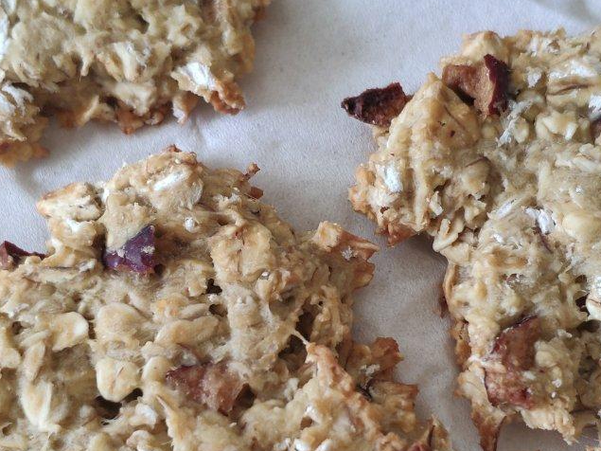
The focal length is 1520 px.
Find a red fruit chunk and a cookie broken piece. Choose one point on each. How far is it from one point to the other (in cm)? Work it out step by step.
Red fruit chunk: at (513, 363), depth ≈ 21.6 cm
Cookie broken piece: at (169, 423), depth ≈ 21.0 cm
Difference in the image plane ≈ 4.9 cm
Depth difference = 21.6 - 21.0 = 0.6 cm
Straight-line distance = √(difference in the image plane² + depth difference²) = √(4.9² + 0.6²) = 4.9 cm
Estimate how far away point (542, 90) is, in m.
0.236
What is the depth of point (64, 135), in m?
0.245
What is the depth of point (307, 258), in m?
0.227
